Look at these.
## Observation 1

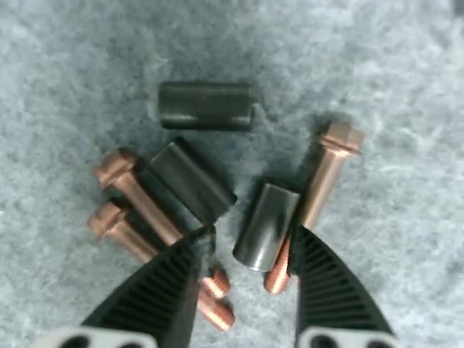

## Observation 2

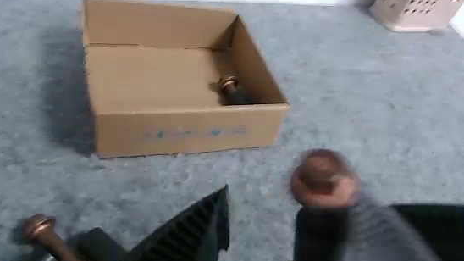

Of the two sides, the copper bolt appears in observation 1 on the left.
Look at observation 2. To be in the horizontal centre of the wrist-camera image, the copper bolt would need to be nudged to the left.
